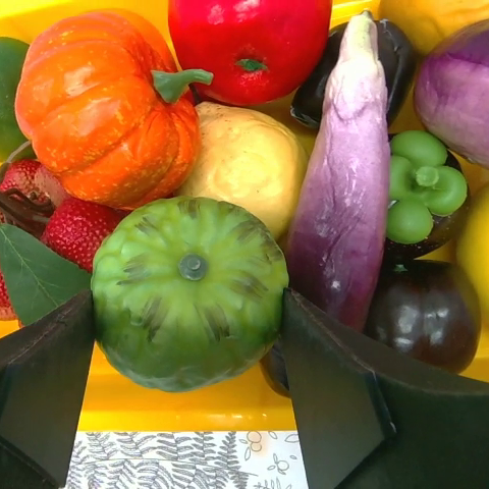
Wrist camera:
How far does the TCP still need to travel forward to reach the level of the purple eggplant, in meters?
0.036
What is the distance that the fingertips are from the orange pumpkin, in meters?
0.076
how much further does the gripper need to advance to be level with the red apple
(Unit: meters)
0.093
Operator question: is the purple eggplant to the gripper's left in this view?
No
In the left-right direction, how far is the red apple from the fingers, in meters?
right: 0.025
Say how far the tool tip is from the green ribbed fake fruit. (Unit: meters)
0.022
